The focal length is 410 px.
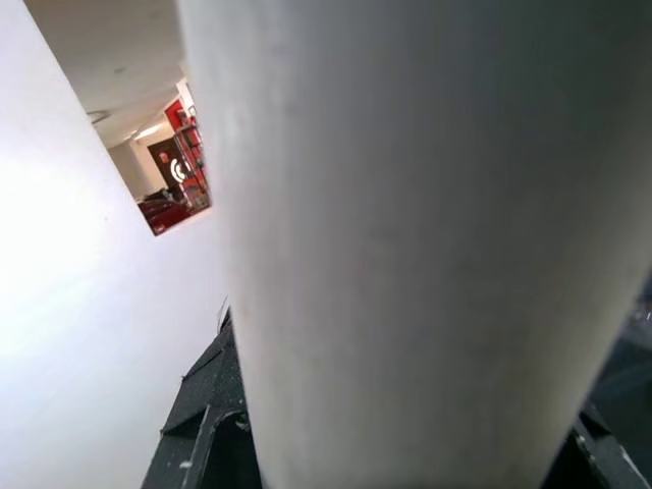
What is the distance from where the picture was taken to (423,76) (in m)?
0.041

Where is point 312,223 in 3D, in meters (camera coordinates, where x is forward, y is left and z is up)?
(0.048, 0.002, 0.002)

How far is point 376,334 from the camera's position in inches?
2.05

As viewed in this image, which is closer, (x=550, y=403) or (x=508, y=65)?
(x=508, y=65)

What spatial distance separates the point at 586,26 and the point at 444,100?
0.014 m

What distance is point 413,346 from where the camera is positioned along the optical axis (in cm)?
5.2

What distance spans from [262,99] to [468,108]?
0.022 metres

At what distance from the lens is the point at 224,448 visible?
64 mm

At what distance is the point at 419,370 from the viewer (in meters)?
0.053

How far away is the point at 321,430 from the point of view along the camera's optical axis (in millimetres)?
60

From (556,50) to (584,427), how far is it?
2.30 inches

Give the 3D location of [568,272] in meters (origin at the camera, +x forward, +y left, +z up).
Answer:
(0.049, -0.029, -0.004)

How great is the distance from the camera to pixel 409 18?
0.129ft

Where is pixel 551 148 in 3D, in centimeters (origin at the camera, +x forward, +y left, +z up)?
(4.3, -2.3, 1.0)

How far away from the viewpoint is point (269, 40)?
44mm

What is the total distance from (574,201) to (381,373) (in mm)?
31

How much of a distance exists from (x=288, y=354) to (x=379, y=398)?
0.045 ft

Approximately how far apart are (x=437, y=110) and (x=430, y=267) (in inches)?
0.68

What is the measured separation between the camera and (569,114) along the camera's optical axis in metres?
0.042
